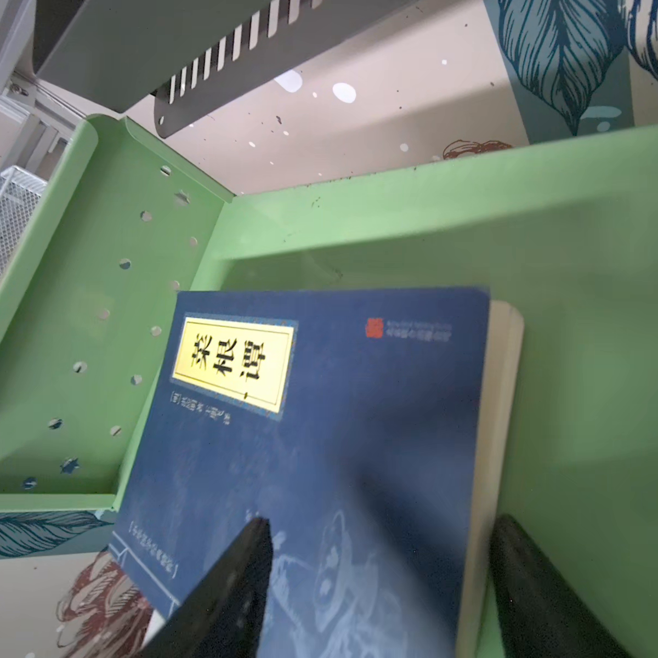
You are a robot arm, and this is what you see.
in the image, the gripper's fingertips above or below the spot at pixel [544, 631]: above
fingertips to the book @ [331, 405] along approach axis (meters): 0.034
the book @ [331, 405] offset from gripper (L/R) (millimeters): 15 left
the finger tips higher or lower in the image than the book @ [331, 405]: lower
